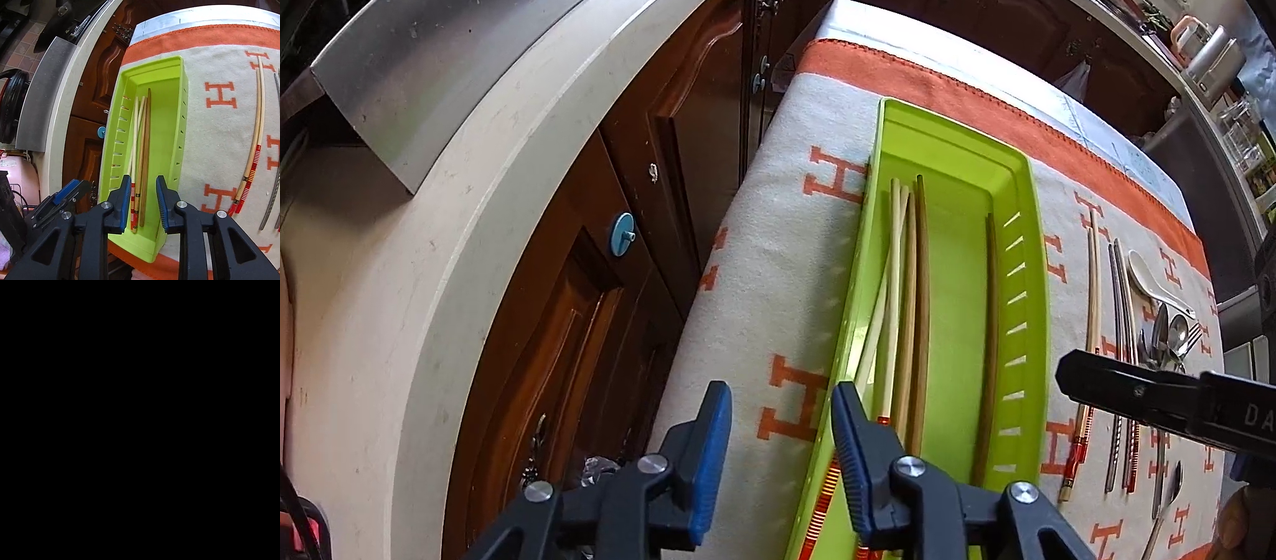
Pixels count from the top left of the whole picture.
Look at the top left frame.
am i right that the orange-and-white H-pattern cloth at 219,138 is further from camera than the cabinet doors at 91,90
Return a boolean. False
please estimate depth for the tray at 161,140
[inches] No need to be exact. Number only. 8
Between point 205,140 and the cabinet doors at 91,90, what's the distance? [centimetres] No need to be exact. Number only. 34
